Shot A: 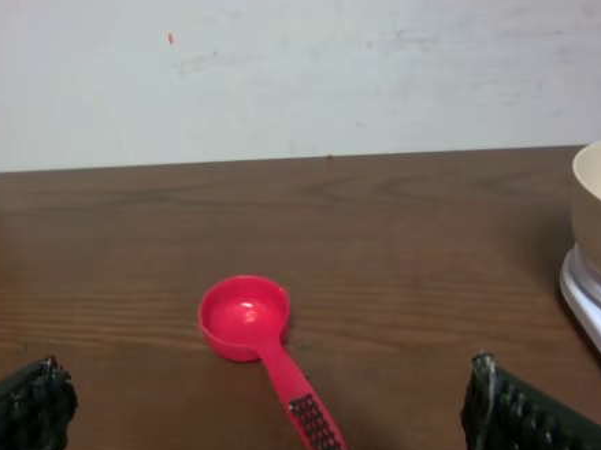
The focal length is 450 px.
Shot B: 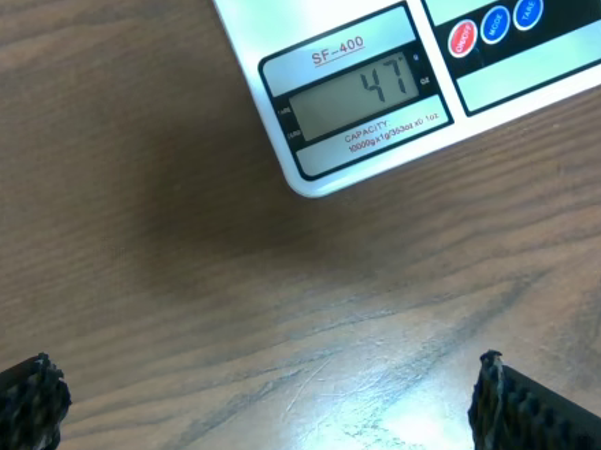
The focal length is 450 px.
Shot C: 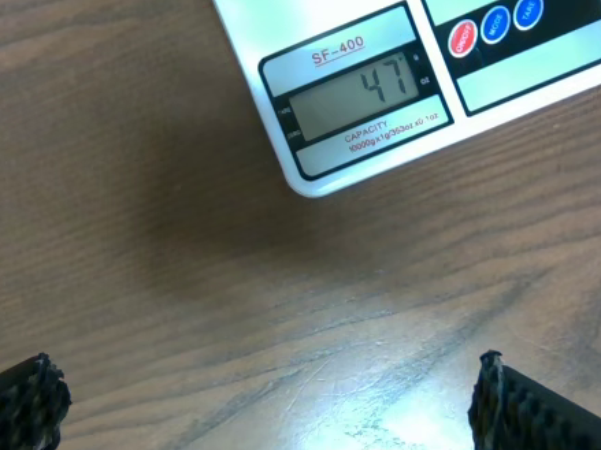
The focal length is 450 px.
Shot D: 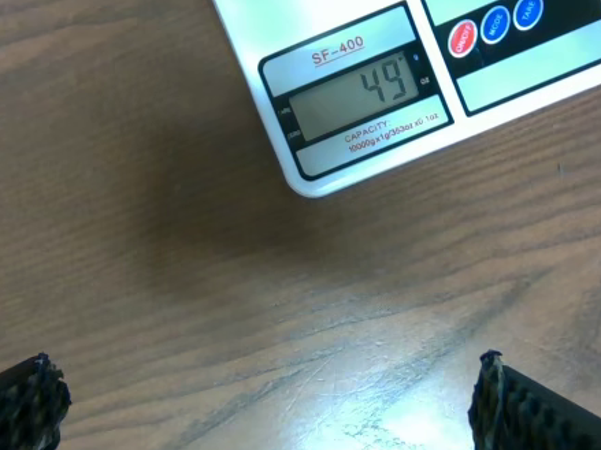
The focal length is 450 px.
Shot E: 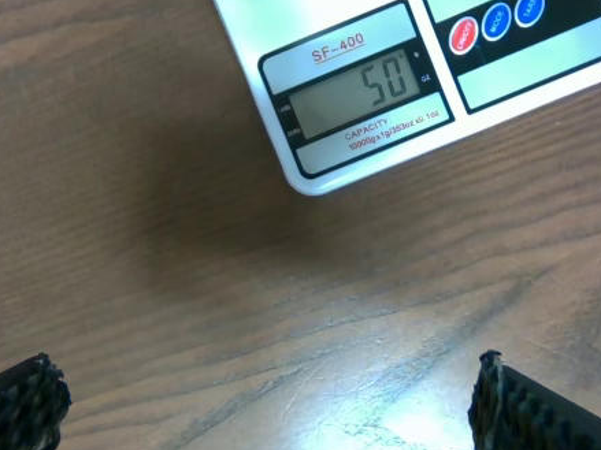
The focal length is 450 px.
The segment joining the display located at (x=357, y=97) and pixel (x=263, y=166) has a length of 5 cm.
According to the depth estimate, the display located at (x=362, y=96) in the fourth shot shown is 19 cm from the camera.
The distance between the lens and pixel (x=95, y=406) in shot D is 19 cm.
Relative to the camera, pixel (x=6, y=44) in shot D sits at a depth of 21 cm.
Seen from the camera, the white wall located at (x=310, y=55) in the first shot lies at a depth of 55 cm.
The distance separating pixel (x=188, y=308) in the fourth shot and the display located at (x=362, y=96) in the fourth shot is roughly 12 cm.
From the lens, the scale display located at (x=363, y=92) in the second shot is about 19 cm away.
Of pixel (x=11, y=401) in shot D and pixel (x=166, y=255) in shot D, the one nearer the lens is pixel (x=11, y=401) in shot D.
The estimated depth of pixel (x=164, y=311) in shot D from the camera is 20 cm.
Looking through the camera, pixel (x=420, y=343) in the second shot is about 20 cm away.
